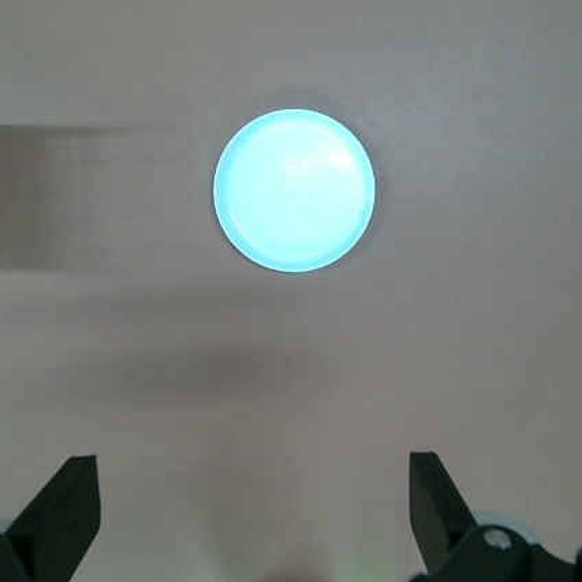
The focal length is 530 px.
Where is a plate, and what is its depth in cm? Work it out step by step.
Position in the image: (293, 190)
Endpoints: (294, 109), (294, 272)
Apparent span = 272 − 109 = 163 px
Actual span ≈ 18.7 cm
Depth = focal length × actual span ÷ apparent span = 530 × 18.7 ÷ 163 = 60.8 cm
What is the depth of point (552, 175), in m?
0.613
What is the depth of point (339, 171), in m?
0.616
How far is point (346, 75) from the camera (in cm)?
60.4
